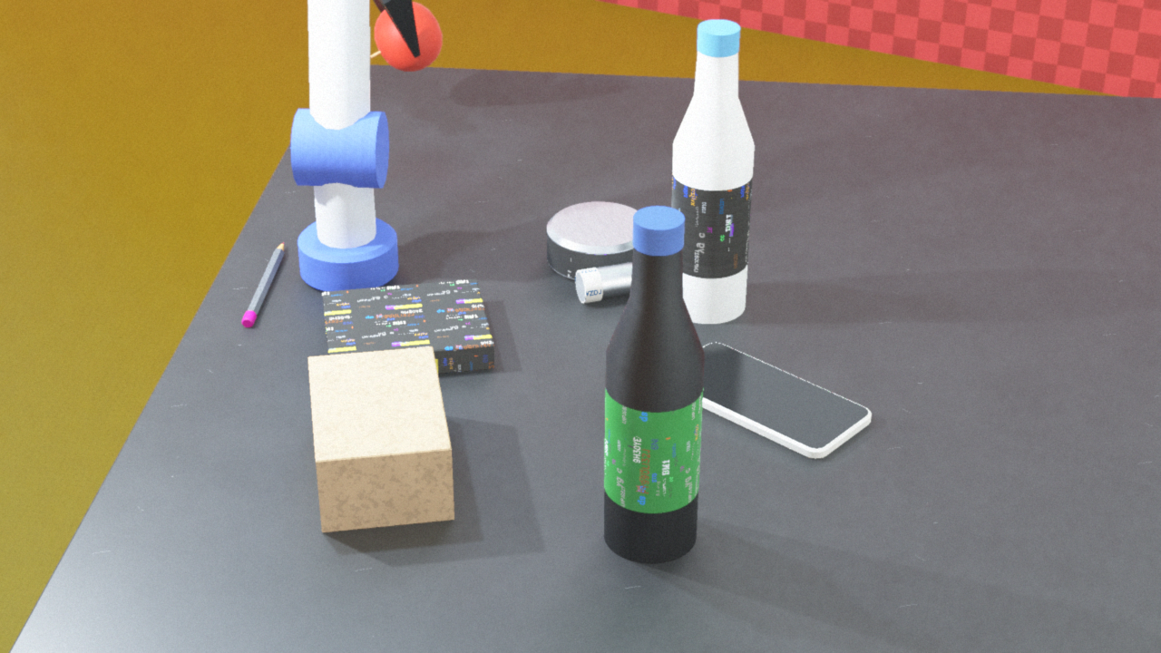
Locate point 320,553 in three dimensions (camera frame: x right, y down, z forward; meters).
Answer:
(-0.166, 0.145, 1.163)

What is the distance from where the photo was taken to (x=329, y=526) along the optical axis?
1.179m

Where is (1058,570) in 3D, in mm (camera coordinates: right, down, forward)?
(301, 153, 1150)

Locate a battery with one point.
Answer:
[604,282]

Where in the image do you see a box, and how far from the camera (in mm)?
(380, 440), 1171 mm

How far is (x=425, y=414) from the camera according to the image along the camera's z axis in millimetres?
1197

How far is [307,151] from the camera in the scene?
54.73 inches

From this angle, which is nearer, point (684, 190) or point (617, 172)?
point (684, 190)

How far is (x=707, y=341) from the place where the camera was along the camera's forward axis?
138.5 centimetres

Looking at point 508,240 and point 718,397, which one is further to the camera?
point 508,240

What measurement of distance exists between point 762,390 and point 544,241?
28.8 cm

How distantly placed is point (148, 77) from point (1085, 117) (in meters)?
2.808

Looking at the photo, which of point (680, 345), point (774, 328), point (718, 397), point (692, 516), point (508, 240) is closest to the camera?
point (680, 345)

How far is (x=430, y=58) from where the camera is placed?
1670 mm

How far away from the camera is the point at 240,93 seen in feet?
13.239

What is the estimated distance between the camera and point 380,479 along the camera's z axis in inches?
45.92

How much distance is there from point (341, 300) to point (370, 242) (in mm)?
71

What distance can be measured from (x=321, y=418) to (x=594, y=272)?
0.311 m

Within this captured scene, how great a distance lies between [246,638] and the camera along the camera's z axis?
3.584 feet
